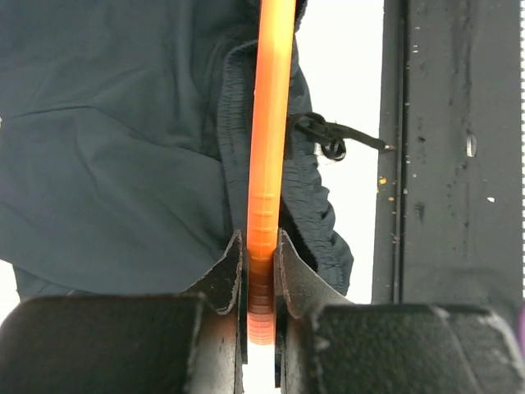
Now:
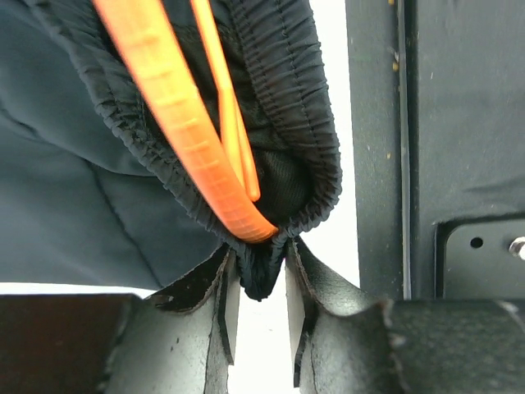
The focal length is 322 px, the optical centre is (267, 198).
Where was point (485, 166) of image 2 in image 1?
[435, 299]
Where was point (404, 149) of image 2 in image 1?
[395, 284]
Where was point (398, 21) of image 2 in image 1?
[396, 224]
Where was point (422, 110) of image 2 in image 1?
[405, 266]
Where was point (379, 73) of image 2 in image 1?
[386, 245]
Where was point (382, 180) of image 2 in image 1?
[384, 298]
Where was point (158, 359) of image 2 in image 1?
on the gripper
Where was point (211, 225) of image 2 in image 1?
moved
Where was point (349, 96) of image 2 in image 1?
[371, 253]
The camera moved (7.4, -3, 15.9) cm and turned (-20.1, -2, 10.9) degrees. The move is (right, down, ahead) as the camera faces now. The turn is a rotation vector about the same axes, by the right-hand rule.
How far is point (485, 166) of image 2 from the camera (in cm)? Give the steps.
Match in image 1: (435, 299)
Lens distortion: small
Without the rotation = (435, 299) rotated by (20.1, 2, -10.9) degrees = (450, 150)
Shift in x = 450 − 485 = -35 px
Pixels from centre = 450 − 267 = 183 px
Depth = (focal length × move right − pixels from centre × move ahead) / shift = (322 × 7.4 − 183 × 15.9) / (-35) = (2382.8 − 2909.7) / (-35) = -526.9 / (-35) = 15.1 cm
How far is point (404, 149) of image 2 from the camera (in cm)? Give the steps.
Match in image 1: (395, 284)
Lens distortion: small
Without the rotation = (395, 284) rotated by (20.1, 2, -10.9) degrees = (409, 143)
Shift in y = 143 − 149 = -6 px, too small to triangulate
Depth ≈ 16.0 cm
